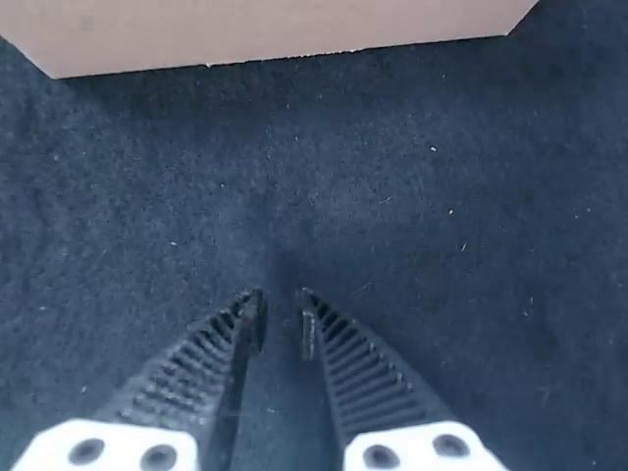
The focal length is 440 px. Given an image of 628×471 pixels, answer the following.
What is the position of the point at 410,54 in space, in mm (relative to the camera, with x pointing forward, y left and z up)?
(149, -34, 59)

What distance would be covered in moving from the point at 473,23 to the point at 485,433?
0.124 metres

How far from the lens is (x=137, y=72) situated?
14.5cm

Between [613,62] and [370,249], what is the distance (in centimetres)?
10.6

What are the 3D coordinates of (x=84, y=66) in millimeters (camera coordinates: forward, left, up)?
(138, 69, 51)

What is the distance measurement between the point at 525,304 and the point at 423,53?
0.087 metres

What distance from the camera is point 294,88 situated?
14.7 centimetres

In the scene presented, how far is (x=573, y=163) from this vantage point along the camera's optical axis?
14.5 centimetres

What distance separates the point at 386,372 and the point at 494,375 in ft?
0.177

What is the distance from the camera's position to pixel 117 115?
0.144 meters

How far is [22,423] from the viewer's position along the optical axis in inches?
5.22

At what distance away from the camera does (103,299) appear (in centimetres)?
13.8

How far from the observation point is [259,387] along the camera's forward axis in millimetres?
129

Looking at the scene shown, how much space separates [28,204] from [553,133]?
6.70 inches

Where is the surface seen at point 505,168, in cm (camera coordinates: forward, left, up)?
(14.2, -6.2, 2.0)

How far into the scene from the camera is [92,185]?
0.463ft

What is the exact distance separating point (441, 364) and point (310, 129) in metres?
0.083

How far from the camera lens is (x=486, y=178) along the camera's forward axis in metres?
0.140
